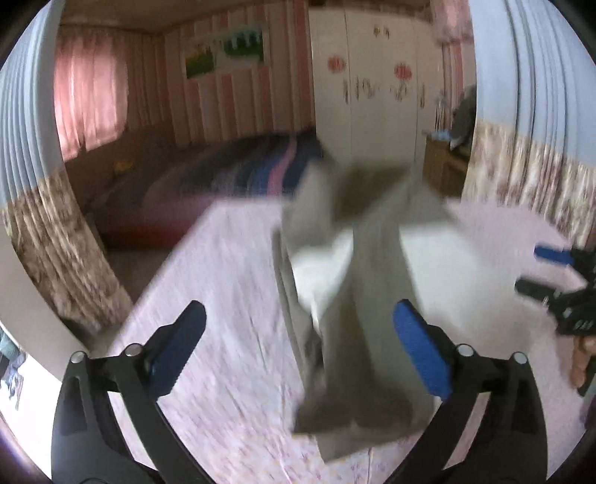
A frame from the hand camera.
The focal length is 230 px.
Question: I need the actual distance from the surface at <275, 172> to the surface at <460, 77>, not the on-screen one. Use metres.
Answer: approx. 2.47 m

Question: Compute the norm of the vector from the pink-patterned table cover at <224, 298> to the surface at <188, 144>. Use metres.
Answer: approx. 3.47 m

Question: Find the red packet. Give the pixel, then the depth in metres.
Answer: There isn't a red packet in this view.

